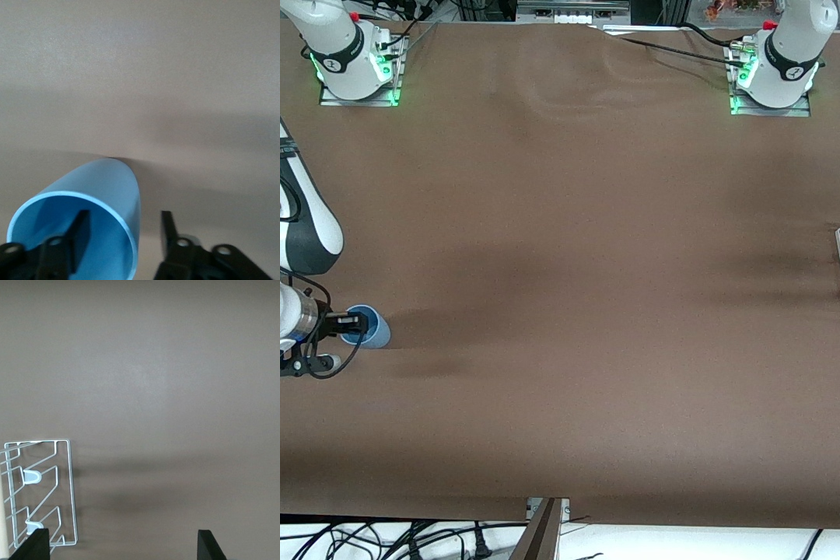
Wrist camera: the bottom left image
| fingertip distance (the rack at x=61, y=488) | 39.5 cm. |
